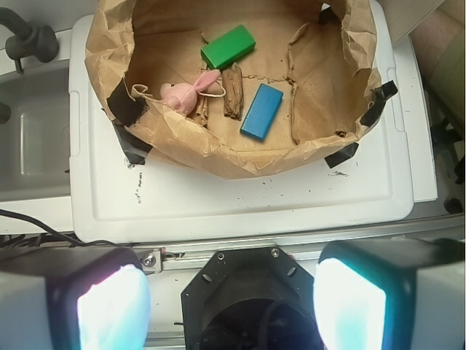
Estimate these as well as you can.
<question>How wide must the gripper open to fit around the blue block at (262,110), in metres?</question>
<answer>Approx. 0.03 metres.</answer>
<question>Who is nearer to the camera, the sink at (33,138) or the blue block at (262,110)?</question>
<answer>The blue block.</answer>
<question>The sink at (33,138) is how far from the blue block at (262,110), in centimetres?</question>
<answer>Approx. 32 centimetres.</answer>
